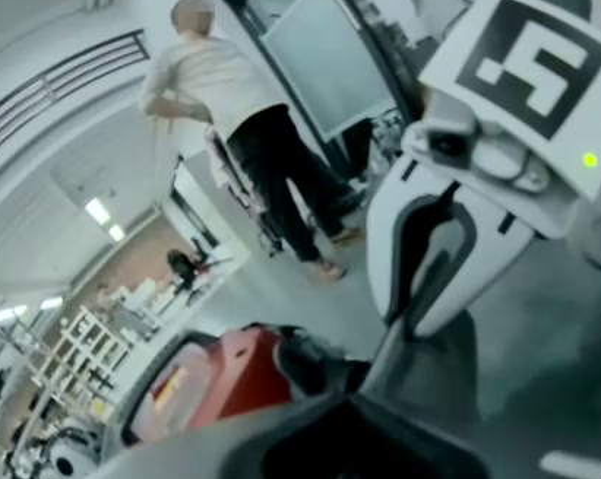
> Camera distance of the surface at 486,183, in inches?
3.5
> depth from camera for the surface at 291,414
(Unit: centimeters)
7.4
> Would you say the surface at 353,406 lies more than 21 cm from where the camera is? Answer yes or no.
No.
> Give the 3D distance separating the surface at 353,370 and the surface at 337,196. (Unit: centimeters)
203.8
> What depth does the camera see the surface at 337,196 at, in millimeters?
2085
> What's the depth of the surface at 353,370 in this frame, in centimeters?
13.3
